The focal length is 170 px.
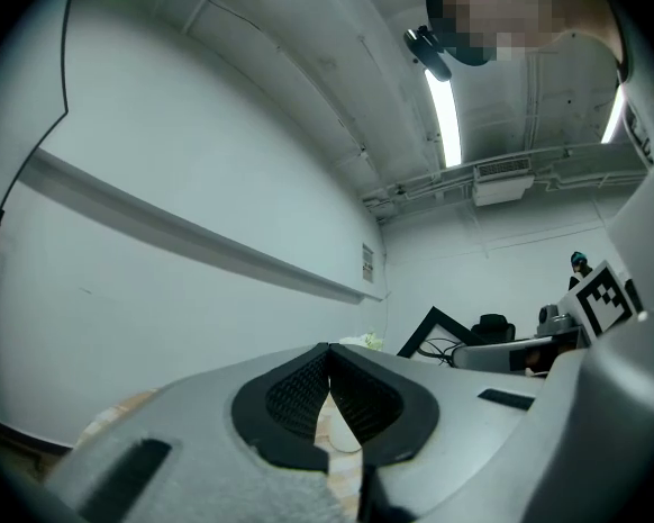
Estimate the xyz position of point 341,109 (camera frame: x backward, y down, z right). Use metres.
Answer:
(-1.524, -1.717, 0.158)

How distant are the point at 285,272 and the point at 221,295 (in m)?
0.579

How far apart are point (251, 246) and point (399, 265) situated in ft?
8.559

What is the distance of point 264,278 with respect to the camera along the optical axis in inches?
50.00

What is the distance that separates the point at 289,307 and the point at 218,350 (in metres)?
0.659

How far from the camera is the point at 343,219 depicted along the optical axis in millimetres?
2106

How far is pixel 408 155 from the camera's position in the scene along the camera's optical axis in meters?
2.083

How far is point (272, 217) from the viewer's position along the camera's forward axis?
1216 mm

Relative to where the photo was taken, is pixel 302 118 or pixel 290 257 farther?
pixel 302 118

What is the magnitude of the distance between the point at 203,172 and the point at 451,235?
3.335m

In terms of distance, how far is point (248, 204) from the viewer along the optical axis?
1060 millimetres

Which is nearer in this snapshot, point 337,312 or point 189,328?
point 189,328

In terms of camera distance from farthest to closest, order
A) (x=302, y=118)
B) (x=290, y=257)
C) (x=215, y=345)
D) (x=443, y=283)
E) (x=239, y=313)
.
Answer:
(x=443, y=283)
(x=302, y=118)
(x=290, y=257)
(x=239, y=313)
(x=215, y=345)

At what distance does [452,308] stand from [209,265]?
3044 mm

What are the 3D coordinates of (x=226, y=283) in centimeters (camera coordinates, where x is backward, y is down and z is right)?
(-101.9, 15.0, -66.4)

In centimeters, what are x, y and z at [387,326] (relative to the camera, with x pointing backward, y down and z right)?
(-269.7, 111.7, 102.5)

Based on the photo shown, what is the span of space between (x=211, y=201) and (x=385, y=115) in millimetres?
2111

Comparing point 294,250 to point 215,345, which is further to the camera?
point 294,250

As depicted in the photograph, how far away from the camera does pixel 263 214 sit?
1153mm

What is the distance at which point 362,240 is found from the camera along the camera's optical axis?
2.494m

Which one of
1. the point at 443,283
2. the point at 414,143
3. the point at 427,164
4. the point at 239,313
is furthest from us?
the point at 443,283

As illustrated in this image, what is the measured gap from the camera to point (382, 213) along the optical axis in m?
3.073

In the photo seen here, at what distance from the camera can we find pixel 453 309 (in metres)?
2.202
